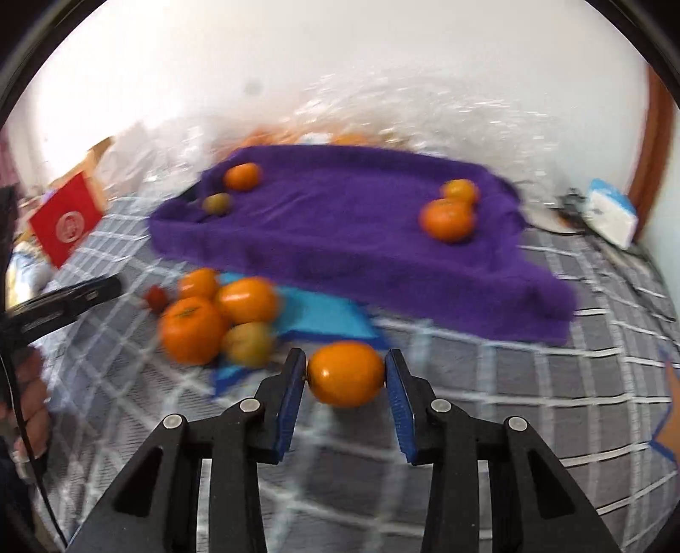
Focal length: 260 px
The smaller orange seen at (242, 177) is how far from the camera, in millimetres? The smaller orange seen at (242, 177) sits about 272 millimetres away.
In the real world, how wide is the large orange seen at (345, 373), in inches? 1.3 inches or so.
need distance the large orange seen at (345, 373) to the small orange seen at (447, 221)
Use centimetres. Around 14.9 centimetres, point to point.
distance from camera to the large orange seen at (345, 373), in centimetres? Roughly 10.2 centimetres.
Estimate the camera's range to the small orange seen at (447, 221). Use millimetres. 192 millimetres from the camera.
